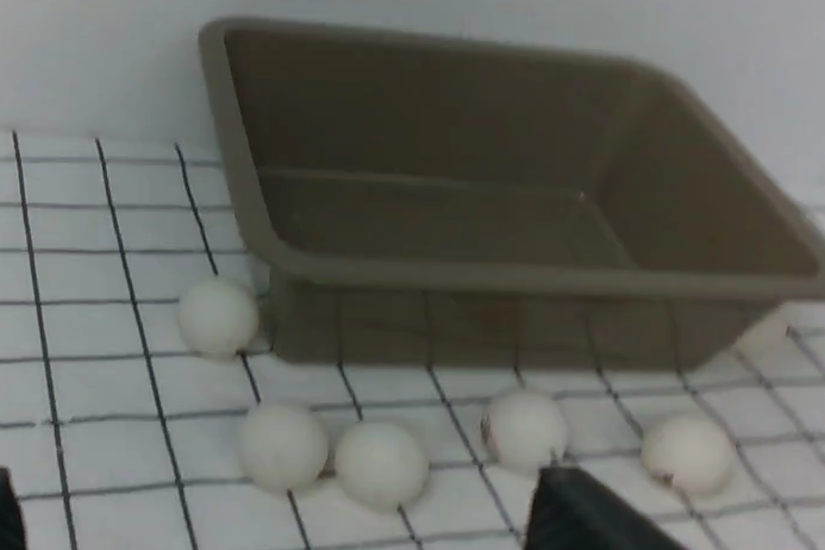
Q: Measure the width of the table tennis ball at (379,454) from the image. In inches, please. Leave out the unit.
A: 1.6
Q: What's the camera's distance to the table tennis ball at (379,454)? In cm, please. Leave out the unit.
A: 45.8
